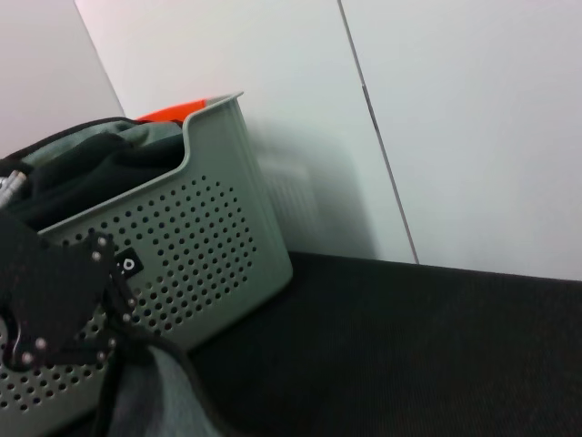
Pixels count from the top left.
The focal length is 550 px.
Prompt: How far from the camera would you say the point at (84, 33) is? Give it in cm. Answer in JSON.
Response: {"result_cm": 77.8}

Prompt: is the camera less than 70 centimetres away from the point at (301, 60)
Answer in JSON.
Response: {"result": true}

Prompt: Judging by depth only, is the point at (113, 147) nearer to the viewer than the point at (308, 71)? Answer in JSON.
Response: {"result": true}

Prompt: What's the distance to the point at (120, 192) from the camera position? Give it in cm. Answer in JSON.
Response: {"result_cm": 44.0}

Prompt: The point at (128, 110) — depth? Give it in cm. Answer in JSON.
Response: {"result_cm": 81.0}

